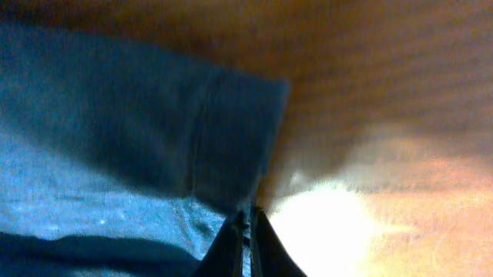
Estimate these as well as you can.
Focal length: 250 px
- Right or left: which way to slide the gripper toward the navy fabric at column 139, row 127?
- left
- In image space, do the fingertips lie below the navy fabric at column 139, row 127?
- yes
